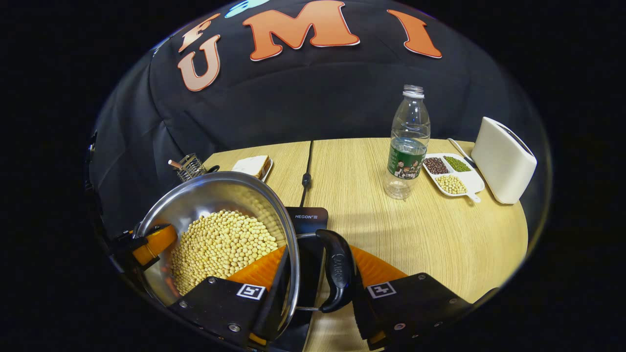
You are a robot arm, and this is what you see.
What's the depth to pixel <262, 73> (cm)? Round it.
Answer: Pixel <262, 73> sits about 43cm away.
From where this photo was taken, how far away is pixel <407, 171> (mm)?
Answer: Approximately 225mm.
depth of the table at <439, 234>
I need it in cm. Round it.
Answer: It's 19cm away.
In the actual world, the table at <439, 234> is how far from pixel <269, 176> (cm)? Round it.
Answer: Straight line: 44cm.
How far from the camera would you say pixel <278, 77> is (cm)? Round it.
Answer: It's about 44cm away.
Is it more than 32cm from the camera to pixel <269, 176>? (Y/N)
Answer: Y
